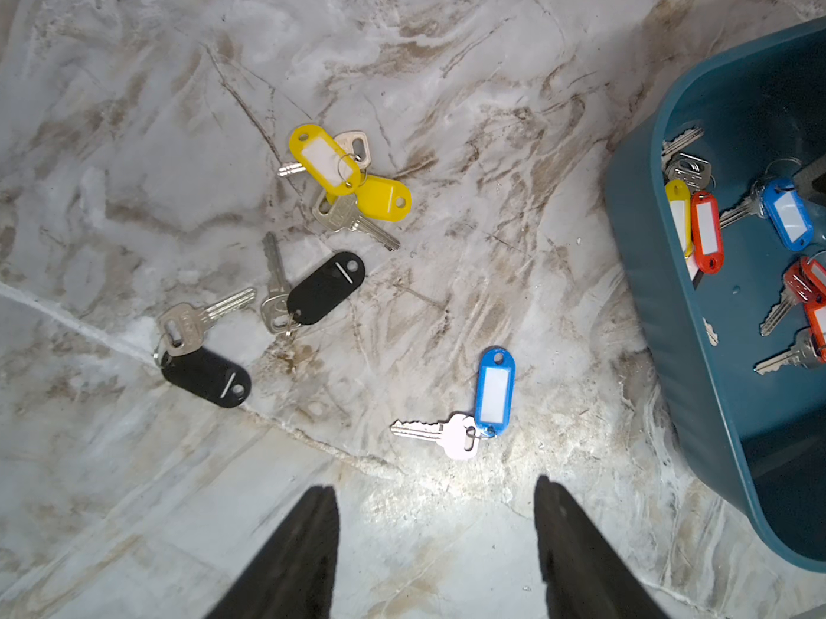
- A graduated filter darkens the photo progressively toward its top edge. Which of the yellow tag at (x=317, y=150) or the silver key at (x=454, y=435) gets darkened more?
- the yellow tag
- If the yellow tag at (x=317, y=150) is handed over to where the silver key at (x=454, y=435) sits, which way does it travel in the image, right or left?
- right
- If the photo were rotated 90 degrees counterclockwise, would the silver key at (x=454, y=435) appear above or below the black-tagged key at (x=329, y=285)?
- above
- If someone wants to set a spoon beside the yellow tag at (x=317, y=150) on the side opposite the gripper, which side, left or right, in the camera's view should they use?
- left
